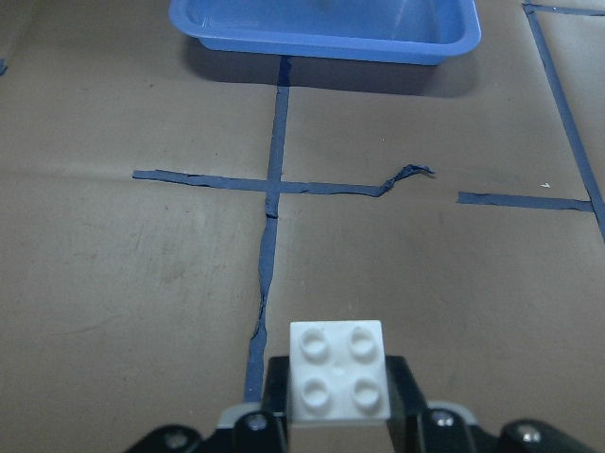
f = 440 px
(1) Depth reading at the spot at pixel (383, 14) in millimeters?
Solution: 429
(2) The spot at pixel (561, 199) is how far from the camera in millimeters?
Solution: 323
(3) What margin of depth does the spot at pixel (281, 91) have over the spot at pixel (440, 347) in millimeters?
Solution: 104
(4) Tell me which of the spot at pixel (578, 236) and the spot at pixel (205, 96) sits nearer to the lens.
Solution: spot at pixel (578, 236)
